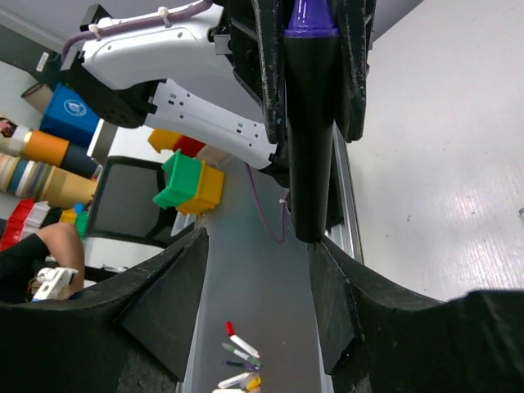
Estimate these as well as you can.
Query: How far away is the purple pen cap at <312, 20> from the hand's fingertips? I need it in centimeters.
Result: Right now, the purple pen cap at <312, 20> is 9.2 cm from the gripper tips.
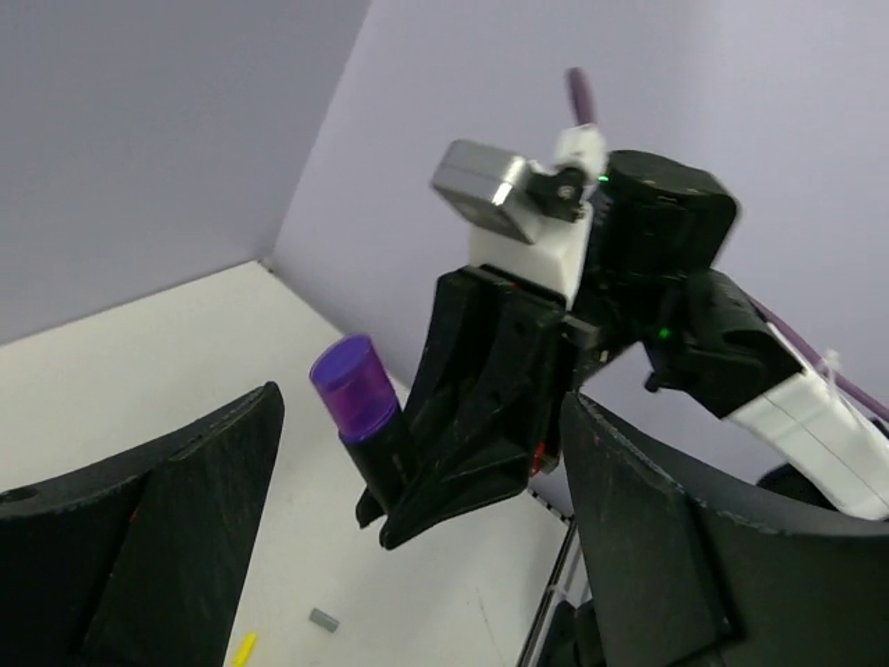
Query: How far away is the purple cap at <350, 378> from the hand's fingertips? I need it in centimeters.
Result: Right now, the purple cap at <350, 378> is 4.5 cm from the gripper tips.
